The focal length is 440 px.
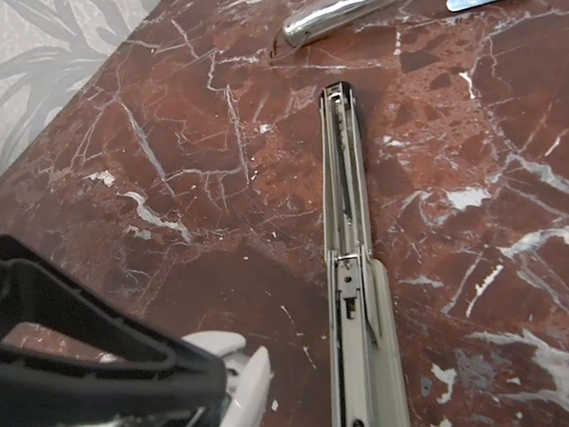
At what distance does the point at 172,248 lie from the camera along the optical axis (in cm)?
34.8

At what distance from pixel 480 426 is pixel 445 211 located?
0.111 metres

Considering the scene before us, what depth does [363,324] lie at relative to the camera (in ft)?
0.766

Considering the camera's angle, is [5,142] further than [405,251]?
Yes

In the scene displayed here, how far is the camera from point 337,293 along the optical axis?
0.813ft

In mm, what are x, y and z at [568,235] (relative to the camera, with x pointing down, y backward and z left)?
(9, -253, -138)

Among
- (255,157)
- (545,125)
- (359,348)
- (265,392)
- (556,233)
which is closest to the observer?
(265,392)

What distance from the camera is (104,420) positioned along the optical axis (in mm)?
88

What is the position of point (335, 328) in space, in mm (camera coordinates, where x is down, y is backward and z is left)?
(54, -235, -23)

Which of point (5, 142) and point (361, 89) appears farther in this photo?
point (5, 142)

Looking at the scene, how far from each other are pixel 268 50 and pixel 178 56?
140 millimetres

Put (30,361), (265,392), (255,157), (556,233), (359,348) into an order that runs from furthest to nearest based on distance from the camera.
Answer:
(255,157)
(556,233)
(359,348)
(265,392)
(30,361)

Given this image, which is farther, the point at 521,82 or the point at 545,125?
the point at 521,82

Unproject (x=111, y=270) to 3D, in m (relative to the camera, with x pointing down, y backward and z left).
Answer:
(0.047, -0.361, 0.151)

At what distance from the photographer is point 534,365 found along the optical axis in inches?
8.89

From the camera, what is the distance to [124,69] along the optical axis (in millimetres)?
575

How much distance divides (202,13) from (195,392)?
56.3cm

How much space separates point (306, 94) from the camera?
15.51 inches

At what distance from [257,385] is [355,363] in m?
0.119

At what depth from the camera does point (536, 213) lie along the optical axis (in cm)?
26.4

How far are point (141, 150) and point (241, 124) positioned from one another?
0.394ft

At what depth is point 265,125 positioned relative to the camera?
15.40 inches

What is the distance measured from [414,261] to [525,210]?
2.43 inches
